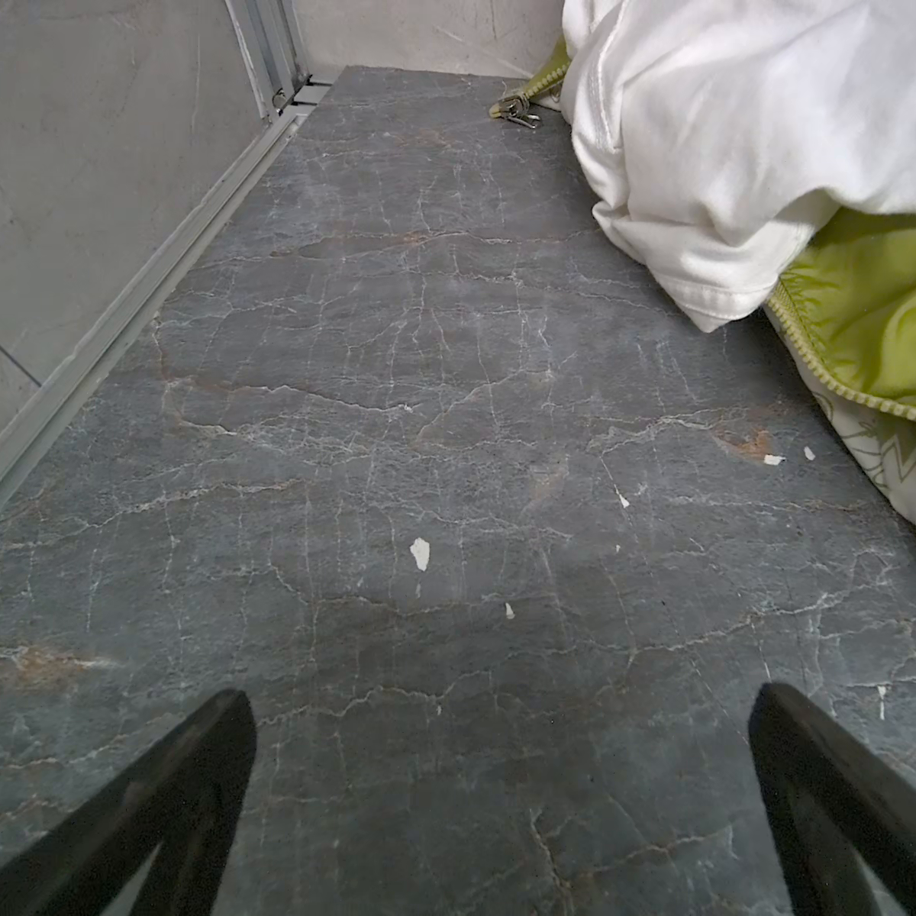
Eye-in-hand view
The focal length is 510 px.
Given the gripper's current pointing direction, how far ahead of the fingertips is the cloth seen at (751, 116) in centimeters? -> The cloth seen at (751, 116) is 12.2 cm ahead.
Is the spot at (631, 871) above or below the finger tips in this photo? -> The spot at (631, 871) appears below the finger tips in the photo.
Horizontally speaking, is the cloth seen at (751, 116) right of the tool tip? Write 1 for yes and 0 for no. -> 1
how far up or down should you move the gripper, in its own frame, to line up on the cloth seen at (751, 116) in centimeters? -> It's 10.0 cm up.
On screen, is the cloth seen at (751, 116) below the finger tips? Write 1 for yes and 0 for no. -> 0.
